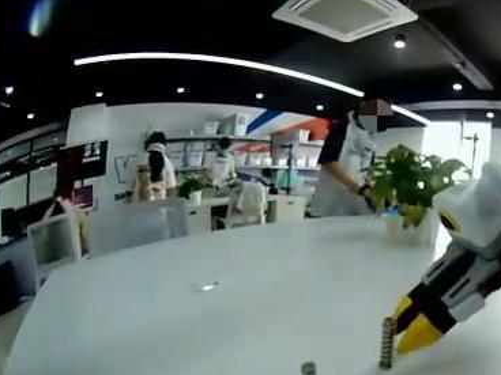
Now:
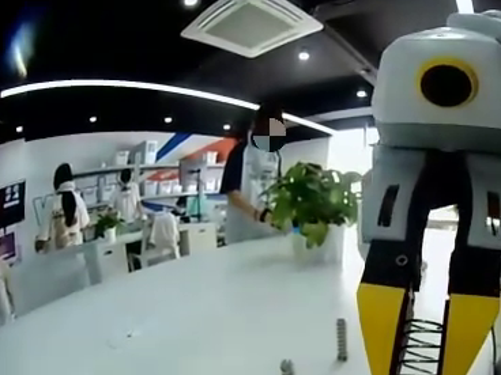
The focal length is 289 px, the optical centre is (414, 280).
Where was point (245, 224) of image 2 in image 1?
[342, 198]
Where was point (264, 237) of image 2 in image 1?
[356, 214]
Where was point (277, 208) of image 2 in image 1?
[376, 185]
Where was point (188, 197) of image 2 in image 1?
[278, 170]
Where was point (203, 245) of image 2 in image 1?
[290, 215]
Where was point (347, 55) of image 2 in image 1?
[442, 46]
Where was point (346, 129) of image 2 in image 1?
[441, 121]
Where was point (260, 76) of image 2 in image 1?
[355, 61]
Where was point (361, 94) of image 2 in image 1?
[457, 87]
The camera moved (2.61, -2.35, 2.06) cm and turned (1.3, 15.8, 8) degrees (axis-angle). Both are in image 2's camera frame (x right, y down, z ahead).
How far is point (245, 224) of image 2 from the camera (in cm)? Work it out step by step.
Match in image 1: (342, 198)
Lens distortion: too large to triangulate
Estimated depth: about 135.2 cm
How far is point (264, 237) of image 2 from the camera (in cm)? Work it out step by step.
Match in image 1: (356, 214)
Lens distortion: too large to triangulate
Estimated depth: about 144.0 cm
